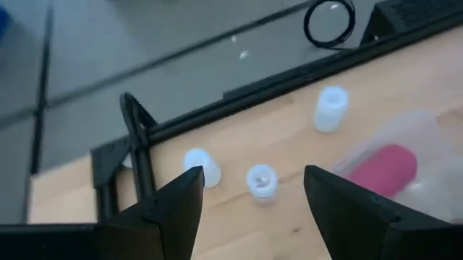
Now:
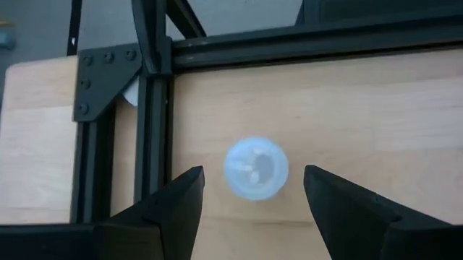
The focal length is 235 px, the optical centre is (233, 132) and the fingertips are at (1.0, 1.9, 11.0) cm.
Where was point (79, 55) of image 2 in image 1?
[92, 153]
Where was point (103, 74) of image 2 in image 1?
[109, 157]
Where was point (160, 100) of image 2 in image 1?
[144, 159]
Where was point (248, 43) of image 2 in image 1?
[185, 120]
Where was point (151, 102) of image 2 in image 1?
[139, 162]
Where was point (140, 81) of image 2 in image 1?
[131, 153]
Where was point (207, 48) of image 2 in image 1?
[164, 128]
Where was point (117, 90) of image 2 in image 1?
[118, 161]
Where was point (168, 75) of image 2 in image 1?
[146, 146]
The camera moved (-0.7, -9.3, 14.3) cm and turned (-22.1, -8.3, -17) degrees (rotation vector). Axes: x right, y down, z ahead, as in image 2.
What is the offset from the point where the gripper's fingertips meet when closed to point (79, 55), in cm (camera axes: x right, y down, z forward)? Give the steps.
Match in image 1: (92, 153)
Lens distortion: small
Without the rotation = (92, 153) rotated by (22.1, 8.3, 17) degrees = (140, 25)
Shift in x = 140 − 79 = 61 px
Pixels from centre = 140 − 233 = -93 px
Depth = (focal length × move right − pixels from centre × move ahead) / shift = (235 × (-0.7) − (-93) × 14.3) / 61 = (-164.5 − (-1329.9)) / 61 = 1165.4 / 61 = 19.1 cm
Right of the camera = (x − centre x) × depth / focal length = (79 − 233) × 19.1 / 235 = -12.5 cm
Down from the camera = (y − centre y) × depth / focal length = (55 − 132) × 19.1 / 235 = -6.3 cm
Offset = (right, down, depth) − fingertips = (-12.5, -6.3, 19.1) − (1.0, 1.9, 11.0) = (-13.5, -8.2, 8.1) cm
If I closed now, would that point be between the fingertips? no
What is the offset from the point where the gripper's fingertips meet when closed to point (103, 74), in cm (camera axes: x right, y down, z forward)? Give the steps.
Match in image 1: (109, 157)
Lens distortion: small
Without the rotation = (109, 157) rotated by (22.1, 8.3, 17) degrees = (155, 34)
Shift in x = 155 − 103 = 52 px
Pixels from centre = 155 − 233 = -78 px
Depth = (focal length × move right − pixels from centre × move ahead) / shift = (235 × (-0.7) − (-78) × 14.3) / 52 = (-164.5 − (-1115.4)) / 52 = 950.9 / 52 = 18.3 cm
Right of the camera = (x − centre x) × depth / focal length = (103 − 233) × 18.3 / 235 = -10.1 cm
Down from the camera = (y − centre y) × depth / focal length = (74 − 132) × 18.3 / 235 = -4.5 cm
Offset = (right, down, depth) − fingertips = (-10.1, -4.5, 18.3) − (1.0, 1.9, 11.0) = (-11.1, -6.4, 7.3) cm
If I closed now, would that point be between the fingertips? no
